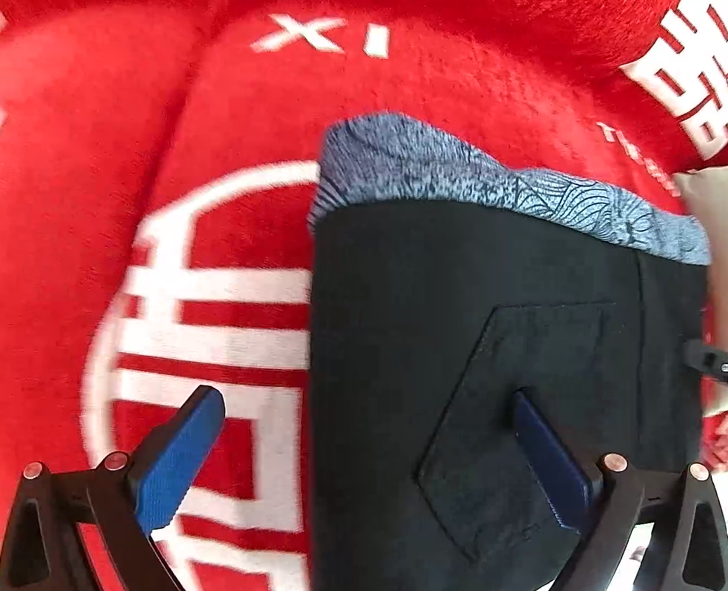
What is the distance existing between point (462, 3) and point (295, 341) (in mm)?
261

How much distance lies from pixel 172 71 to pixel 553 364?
259 mm

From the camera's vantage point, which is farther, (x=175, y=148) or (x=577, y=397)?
(x=175, y=148)

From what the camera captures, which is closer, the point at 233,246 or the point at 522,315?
the point at 522,315

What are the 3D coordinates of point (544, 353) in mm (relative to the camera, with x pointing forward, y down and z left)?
(113, 22, -66)

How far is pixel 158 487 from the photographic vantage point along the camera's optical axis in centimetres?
6.4

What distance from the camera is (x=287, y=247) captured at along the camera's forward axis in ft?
0.511

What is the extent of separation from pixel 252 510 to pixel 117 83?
0.250 m

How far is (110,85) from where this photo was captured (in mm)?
136

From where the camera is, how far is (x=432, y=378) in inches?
4.09

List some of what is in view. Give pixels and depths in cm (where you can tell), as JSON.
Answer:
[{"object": "blue-grey patterned band", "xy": [474, 177]}, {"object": "folded black pants", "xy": [418, 355], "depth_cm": 10.5}, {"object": "red plush blanket", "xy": [307, 77], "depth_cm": 17.4}]

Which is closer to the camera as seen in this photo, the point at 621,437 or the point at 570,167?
the point at 621,437

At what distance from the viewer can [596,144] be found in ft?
0.789

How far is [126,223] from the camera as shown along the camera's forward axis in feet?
0.467

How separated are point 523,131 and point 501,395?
190mm

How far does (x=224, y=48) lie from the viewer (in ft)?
0.572

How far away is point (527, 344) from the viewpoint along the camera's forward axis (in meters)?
0.112

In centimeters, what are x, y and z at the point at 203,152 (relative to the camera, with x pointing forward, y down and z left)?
(15.6, -7.5, 8.5)
